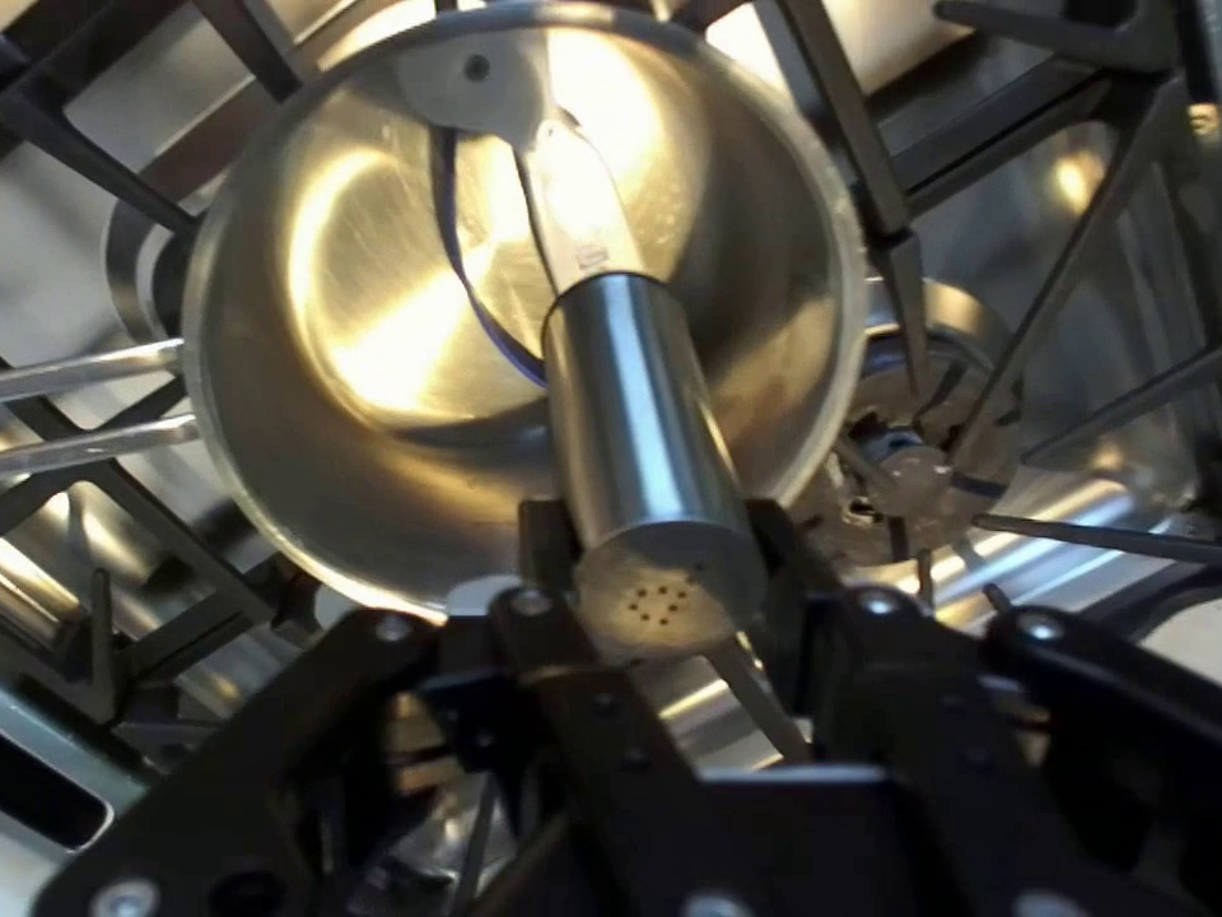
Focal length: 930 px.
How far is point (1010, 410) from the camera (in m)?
0.432
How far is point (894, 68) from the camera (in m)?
0.351
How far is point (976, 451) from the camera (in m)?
0.440
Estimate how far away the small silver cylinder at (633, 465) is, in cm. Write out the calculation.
True span ~ 3.0 cm
Edge pixels: (558, 477), (726, 452)
Apparent span = sqrt((726 - 558)**2 + (477 - 452)**2) = 170 px
Depth = focal length * true span / apparent span = 930 * 3.0 / 170 = 16.4 cm
